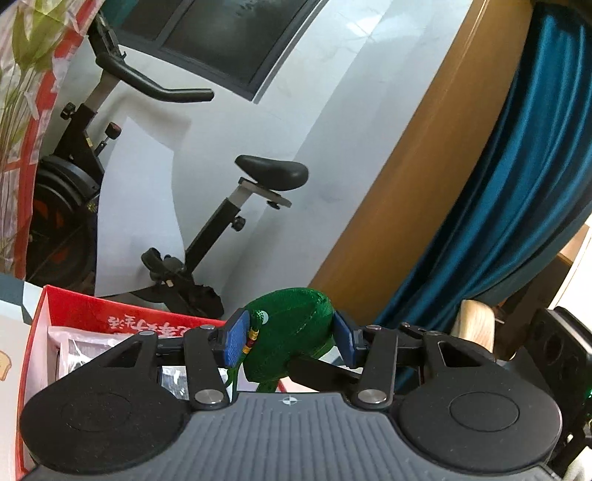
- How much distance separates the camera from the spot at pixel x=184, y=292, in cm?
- 101.1 cm.
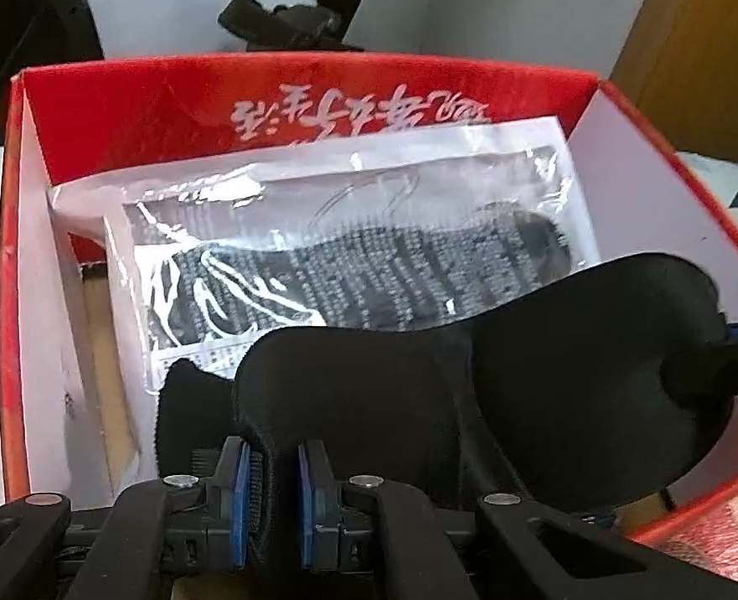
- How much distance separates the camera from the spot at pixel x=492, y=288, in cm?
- 28.9 cm.
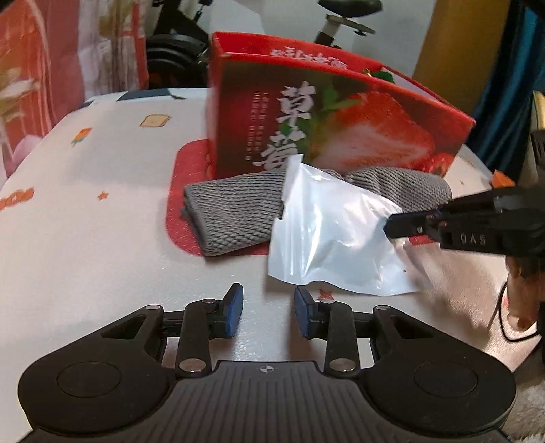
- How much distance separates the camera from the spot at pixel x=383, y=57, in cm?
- 79.0 cm.
